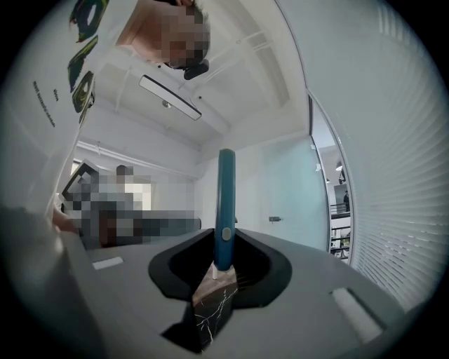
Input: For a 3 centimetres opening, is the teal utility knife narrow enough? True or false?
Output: True
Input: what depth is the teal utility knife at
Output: 8.8 centimetres
